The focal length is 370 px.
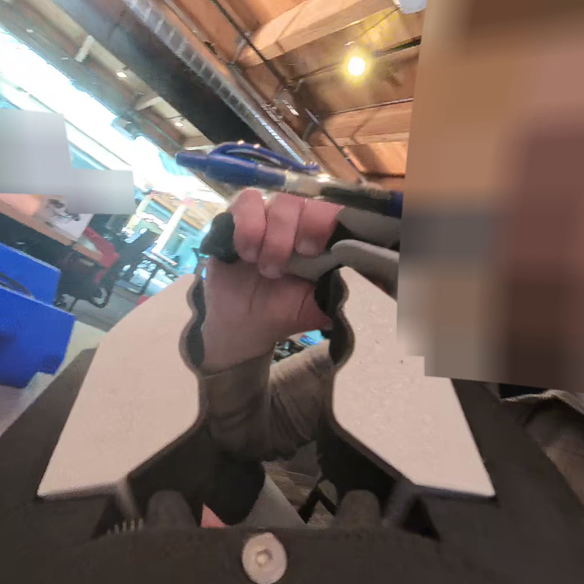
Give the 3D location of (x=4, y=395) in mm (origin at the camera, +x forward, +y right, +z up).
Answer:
(357, -301, -109)

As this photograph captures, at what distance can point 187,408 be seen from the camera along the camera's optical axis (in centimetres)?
7.2

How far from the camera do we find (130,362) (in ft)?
0.271

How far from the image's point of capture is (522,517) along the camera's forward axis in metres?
0.059

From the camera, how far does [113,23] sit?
3561 mm

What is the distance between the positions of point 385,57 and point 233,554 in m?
4.112

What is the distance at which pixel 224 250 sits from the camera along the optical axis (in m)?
0.242

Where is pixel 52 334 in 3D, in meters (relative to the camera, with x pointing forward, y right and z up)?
(0.376, -0.261, -0.047)

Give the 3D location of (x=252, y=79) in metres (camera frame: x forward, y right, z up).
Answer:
(4.350, -0.489, 2.463)

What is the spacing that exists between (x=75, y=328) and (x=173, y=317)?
68.5 cm

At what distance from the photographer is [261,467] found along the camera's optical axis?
505 mm

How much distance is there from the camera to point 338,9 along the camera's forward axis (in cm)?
280.3

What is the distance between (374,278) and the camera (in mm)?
215

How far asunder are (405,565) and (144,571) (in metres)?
0.034

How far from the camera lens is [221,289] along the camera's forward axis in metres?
0.270
